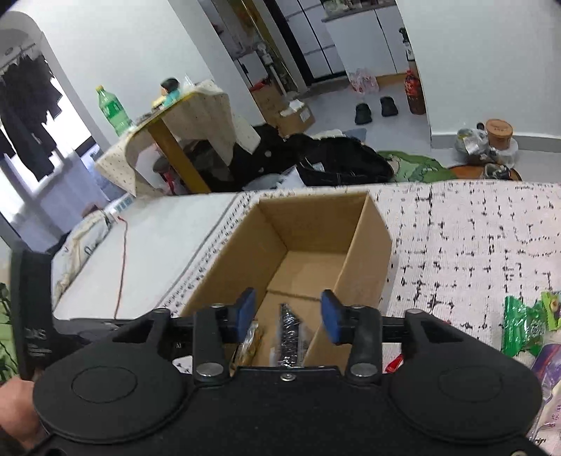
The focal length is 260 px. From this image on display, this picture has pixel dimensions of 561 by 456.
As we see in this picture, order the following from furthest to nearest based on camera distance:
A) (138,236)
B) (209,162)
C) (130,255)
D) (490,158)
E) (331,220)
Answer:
(209,162)
(490,158)
(138,236)
(130,255)
(331,220)

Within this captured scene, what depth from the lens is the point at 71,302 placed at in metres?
0.65

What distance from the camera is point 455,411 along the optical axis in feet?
0.12

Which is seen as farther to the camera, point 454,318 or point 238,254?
point 238,254

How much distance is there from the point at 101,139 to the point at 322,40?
247.4cm

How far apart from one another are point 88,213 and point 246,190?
7.099 feet

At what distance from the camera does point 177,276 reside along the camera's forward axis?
477 millimetres

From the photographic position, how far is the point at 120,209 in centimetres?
98.6

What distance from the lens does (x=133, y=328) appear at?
0.07m

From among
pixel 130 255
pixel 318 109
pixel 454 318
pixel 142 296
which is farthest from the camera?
pixel 318 109

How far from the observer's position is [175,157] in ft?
3.24

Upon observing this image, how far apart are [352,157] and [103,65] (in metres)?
1.60

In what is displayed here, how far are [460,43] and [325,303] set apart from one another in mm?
1233

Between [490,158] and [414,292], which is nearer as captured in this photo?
[414,292]

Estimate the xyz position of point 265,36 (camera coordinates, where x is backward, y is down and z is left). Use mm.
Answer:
(-2478, -2315, 272)

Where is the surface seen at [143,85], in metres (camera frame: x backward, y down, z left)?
(-1.335, -0.959, 0.953)

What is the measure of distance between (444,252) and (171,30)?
5.975 ft

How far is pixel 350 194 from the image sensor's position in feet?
0.87

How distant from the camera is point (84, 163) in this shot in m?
2.17

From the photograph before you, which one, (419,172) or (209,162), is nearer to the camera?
(419,172)

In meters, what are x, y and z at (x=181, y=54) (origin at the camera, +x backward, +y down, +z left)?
(-1.300, -1.142, 0.687)

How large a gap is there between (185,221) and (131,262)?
0.649ft

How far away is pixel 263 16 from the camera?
2316 millimetres
